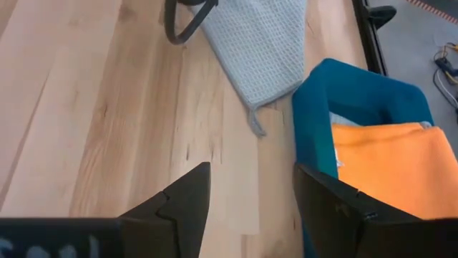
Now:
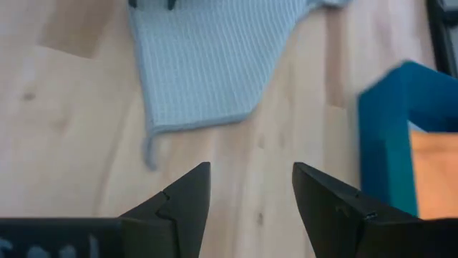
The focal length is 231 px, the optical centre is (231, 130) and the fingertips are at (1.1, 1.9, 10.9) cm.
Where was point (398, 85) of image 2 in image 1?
[320, 82]
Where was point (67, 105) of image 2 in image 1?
out of view
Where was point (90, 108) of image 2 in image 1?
out of view
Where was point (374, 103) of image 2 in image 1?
[304, 101]
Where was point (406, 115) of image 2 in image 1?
[327, 109]
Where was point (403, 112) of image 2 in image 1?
[325, 108]
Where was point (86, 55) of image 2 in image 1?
out of view
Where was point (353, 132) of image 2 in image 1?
[288, 130]
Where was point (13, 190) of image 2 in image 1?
out of view
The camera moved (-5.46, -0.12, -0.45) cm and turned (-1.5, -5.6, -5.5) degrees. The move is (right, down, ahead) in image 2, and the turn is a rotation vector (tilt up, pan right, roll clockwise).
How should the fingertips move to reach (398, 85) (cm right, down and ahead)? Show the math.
Same point in image 1: (320, 82)
Lens distortion: small
Corrected for the turn = (320, 82) rotated by (1.5, 5.6, 5.5) degrees = (352, 84)
Parallax in x = 352 - 398 = -46 px
Pixels from centre = 352 - 231 = 121 px
Depth = (focal length * move right - pixels from centre * move ahead) / parallax = (231 * (-5.46) - 121 * (-0.45)) / (-46) = (-1261.26 - (-54.45)) / (-46) = -1206.81 / (-46) = 26.2 cm
Right of the camera ≈ 19.2 cm
Down from the camera ≈ -5.1 cm
Offset = (right, down, depth) - fingertips = (19.2, -5.1, 26.2) - (1.1, 1.9, 10.9) = (18.1, -7.0, 15.3) cm
Between the fingers? no
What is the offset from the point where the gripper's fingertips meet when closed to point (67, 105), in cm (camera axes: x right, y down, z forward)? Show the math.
Same point in image 1: out of view, so can't triangulate
Estimated depth ≈ 19.9 cm
Right of the camera ≈ -14.3 cm
Down from the camera ≈ -2.1 cm
Offset = (right, down, depth) - fingertips = (-14.3, -2.1, 19.9) - (1.1, 1.9, 10.9) = (-15.4, -4.0, 9.0) cm
Between the fingers? no
